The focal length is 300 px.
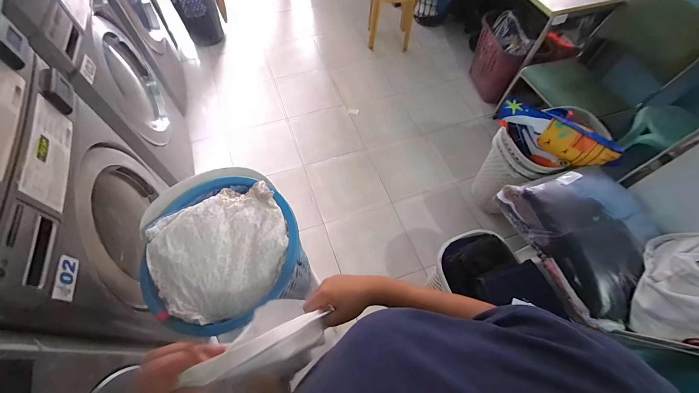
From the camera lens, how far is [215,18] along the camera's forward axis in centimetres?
213.0

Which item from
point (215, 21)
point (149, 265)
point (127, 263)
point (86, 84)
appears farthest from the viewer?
point (215, 21)

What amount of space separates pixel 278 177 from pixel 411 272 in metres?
0.87

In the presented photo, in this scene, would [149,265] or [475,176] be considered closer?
[149,265]

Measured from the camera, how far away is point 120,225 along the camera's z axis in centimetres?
103.7

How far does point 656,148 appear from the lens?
1.35m

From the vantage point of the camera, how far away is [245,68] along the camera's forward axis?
84.23 inches

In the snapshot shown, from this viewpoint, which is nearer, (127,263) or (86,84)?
(86,84)

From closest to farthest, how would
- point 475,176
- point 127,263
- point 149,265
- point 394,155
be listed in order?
1. point 149,265
2. point 127,263
3. point 475,176
4. point 394,155

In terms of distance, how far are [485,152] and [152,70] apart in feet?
5.77

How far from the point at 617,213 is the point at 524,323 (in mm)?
964

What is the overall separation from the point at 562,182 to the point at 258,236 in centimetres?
99.5

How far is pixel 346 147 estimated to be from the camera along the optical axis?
1.76 meters

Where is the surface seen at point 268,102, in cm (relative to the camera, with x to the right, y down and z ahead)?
(-53.7, -61.8, 197.5)

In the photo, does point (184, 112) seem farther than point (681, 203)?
Yes

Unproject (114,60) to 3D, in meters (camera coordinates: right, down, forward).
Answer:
(-0.996, -0.574, 1.269)

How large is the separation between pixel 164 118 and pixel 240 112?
1.842 ft

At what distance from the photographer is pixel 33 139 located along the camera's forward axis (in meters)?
0.65

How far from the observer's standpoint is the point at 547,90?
1519mm

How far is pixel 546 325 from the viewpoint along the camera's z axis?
0.868 ft

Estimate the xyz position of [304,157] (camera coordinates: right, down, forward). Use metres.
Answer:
(-0.259, -0.228, 1.740)

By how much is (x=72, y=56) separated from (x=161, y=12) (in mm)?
1625

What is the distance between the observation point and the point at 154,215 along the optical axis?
2.617 ft
